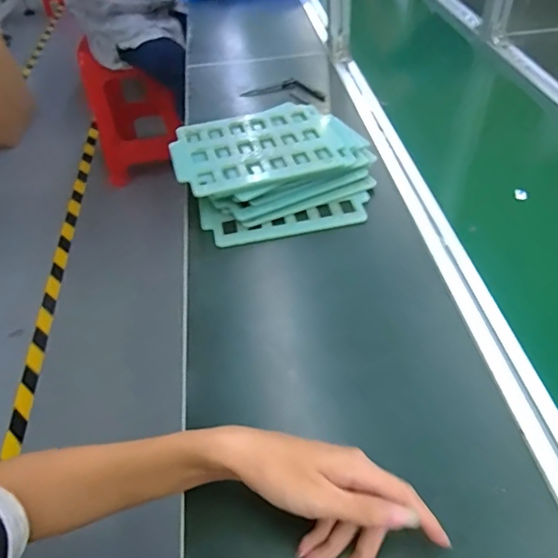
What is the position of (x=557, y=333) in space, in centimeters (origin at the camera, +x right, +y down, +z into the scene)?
(72.7, 14.1, 110.8)

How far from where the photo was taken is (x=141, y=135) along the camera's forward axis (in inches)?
82.89

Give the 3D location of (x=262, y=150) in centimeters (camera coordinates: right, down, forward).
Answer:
(-1.9, -17.4, 65.0)

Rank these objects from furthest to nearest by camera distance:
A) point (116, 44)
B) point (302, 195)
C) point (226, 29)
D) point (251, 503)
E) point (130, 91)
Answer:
point (130, 91), point (116, 44), point (226, 29), point (302, 195), point (251, 503)

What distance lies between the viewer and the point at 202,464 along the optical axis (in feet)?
1.06

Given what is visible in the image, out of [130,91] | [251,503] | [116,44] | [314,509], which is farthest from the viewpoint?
[130,91]

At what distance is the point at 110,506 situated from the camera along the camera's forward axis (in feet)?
1.19

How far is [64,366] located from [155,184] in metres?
0.84

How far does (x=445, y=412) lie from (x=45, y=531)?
434mm

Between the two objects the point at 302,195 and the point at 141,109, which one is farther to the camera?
the point at 141,109

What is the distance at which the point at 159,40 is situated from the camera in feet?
5.24

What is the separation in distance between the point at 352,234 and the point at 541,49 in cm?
98.0

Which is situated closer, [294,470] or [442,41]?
[294,470]

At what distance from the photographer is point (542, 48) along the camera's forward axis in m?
1.18

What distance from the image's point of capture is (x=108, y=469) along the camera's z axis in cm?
35.2

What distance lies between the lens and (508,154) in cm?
126.2

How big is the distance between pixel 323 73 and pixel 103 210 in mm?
1260

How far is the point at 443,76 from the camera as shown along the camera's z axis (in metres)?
2.11

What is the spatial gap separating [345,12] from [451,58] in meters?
1.37

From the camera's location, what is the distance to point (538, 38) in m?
1.17

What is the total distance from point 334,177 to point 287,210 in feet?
0.26

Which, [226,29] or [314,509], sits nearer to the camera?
[314,509]

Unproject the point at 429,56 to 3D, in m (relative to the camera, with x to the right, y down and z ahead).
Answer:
(0.695, -1.001, 2.098)
